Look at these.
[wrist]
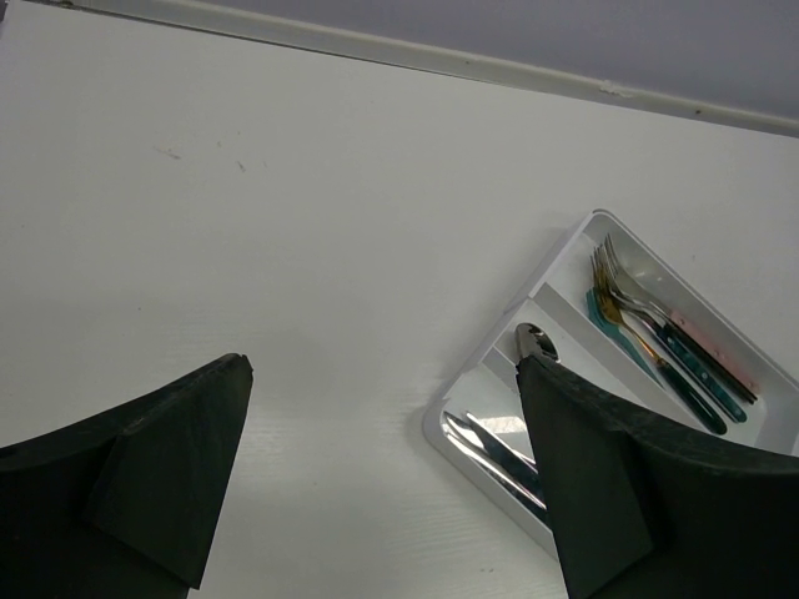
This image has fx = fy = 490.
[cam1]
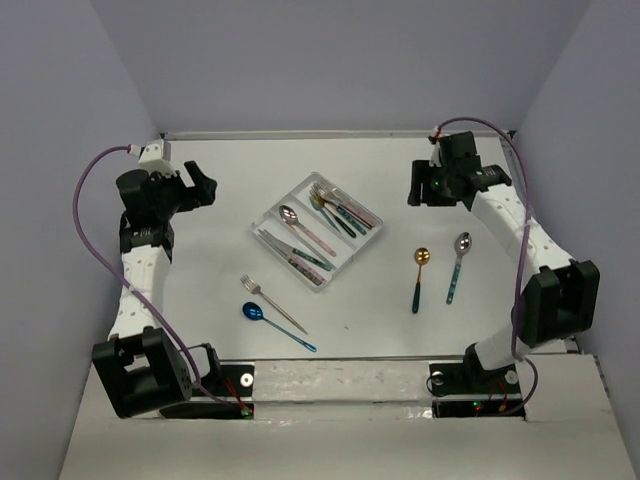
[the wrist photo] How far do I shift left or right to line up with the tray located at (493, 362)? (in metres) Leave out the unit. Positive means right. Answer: +0.080
